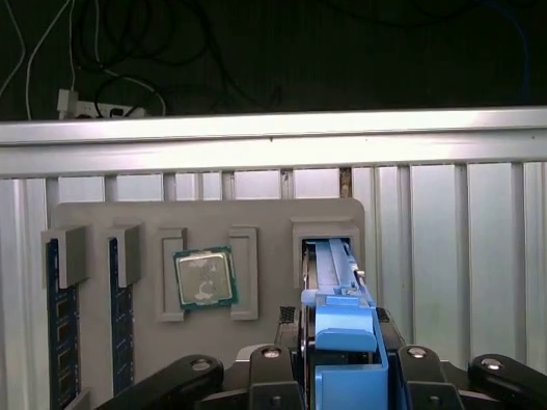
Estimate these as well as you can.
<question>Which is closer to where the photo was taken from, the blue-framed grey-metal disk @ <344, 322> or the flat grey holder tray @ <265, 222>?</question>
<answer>the blue-framed grey-metal disk</answer>
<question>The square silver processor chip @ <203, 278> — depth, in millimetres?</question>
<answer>260 millimetres</answer>
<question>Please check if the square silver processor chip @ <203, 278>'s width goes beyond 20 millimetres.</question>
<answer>yes</answer>
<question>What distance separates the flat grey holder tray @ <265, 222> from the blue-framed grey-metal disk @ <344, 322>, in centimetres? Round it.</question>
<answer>15 centimetres</answer>
